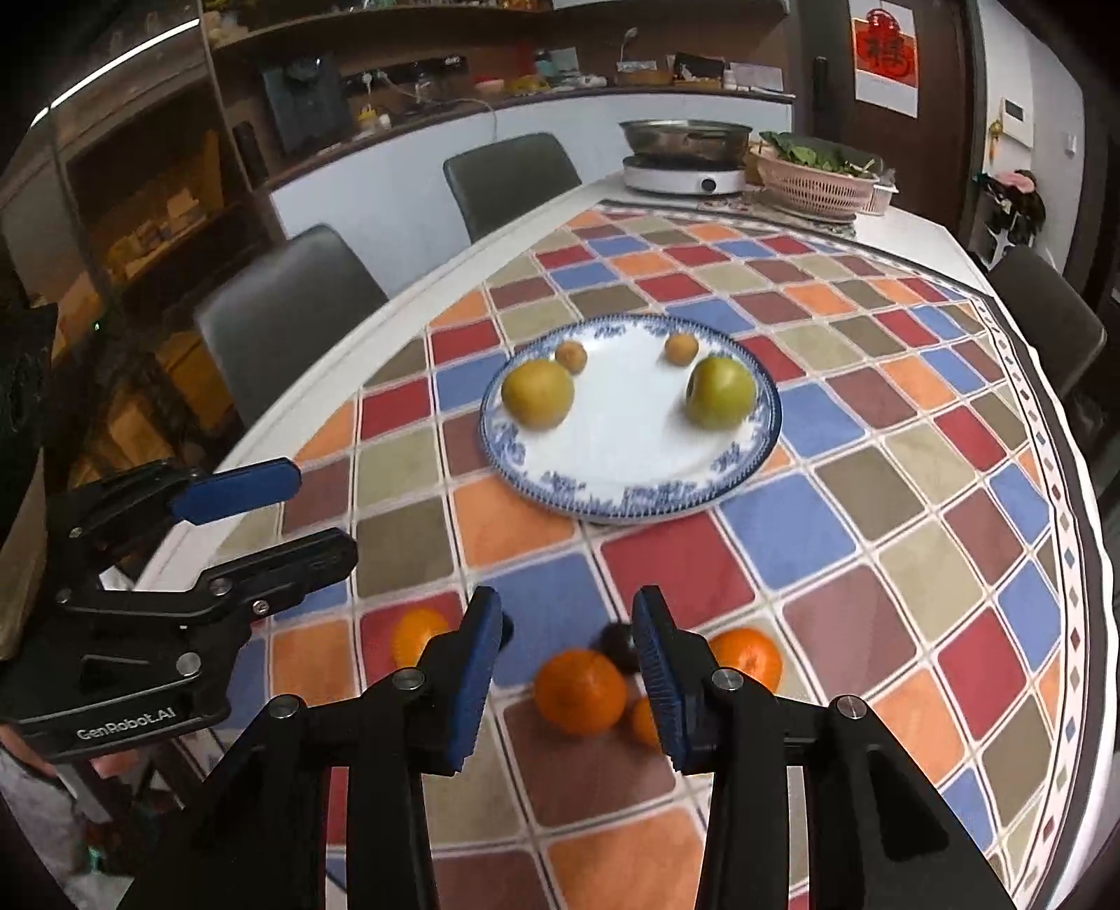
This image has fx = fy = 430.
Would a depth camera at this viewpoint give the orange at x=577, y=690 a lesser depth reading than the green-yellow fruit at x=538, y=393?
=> yes
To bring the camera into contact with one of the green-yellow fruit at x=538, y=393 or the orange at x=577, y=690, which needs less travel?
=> the orange
